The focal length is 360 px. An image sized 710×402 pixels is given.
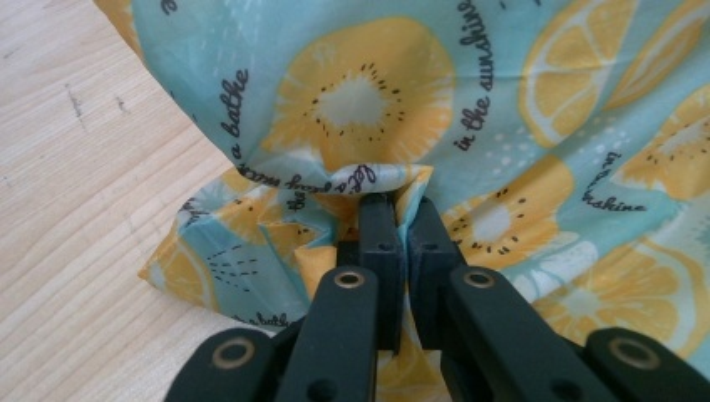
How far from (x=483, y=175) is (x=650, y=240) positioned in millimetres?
51

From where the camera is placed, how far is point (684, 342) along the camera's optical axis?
0.093 metres

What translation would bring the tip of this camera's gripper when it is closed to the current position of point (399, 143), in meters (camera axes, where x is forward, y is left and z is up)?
(-0.019, -0.002, 0.023)

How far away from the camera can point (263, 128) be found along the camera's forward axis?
9.3 cm

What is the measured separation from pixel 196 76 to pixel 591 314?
0.119 m

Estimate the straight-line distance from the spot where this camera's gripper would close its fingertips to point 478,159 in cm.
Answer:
3.6

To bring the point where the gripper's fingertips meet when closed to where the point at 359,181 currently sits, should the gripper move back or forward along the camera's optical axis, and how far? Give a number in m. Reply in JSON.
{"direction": "back", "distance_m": 0.022}

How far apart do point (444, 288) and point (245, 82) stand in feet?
0.214

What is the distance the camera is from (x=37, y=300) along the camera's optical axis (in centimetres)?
14.6

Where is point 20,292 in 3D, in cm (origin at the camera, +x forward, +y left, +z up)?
(14.9, 13.8, -3.8)

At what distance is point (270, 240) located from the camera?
0.105 m

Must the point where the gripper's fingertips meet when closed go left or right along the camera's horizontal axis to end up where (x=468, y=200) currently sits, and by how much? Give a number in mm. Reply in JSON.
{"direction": "right", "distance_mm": 26}

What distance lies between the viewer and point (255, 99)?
3.45 inches

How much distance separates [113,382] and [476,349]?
133mm

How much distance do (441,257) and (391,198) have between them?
2.7 cm

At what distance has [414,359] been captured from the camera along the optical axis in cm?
8.4

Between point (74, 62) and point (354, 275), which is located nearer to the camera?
point (354, 275)

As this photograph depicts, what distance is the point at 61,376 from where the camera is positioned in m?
0.132

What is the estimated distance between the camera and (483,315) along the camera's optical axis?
6.1 centimetres

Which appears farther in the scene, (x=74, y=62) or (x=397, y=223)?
(x=74, y=62)

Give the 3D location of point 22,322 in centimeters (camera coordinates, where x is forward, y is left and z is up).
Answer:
(14.3, 13.2, -4.8)

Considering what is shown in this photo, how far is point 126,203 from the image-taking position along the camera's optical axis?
0.160m

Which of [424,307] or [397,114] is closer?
[424,307]

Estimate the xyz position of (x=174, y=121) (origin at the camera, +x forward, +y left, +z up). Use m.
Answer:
(0.176, 0.088, 0.039)

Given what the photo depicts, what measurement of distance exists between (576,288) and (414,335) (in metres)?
0.054

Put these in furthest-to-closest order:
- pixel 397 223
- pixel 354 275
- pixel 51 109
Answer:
pixel 51 109, pixel 397 223, pixel 354 275

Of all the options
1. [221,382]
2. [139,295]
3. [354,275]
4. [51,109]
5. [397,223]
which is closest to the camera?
[221,382]
